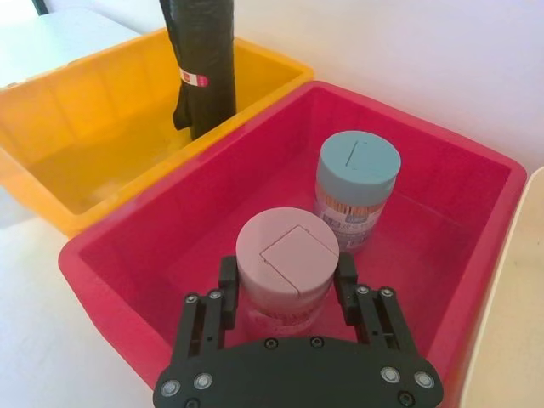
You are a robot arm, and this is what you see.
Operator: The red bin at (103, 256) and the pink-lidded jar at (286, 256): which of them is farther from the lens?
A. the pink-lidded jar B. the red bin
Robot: B.
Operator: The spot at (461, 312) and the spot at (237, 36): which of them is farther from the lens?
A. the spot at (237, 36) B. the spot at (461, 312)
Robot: A.
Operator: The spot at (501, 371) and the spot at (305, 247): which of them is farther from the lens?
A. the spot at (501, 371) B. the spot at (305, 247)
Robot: A.
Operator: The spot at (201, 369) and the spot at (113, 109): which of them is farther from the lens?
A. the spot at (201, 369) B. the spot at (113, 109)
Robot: B.
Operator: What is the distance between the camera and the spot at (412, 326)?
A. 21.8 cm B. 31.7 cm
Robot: A.
